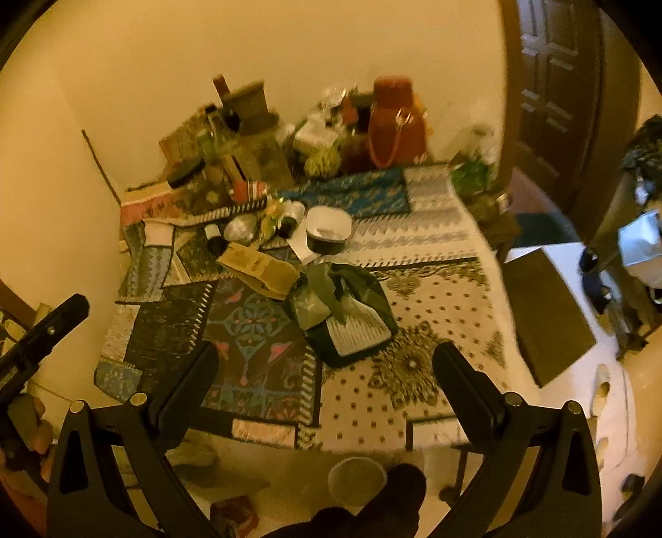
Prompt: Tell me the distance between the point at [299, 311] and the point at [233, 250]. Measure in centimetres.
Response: 13

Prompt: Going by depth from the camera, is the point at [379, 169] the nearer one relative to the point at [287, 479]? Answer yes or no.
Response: yes

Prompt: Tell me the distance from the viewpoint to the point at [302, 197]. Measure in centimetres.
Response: 46

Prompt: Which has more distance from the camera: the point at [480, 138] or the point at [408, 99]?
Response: point at [480, 138]

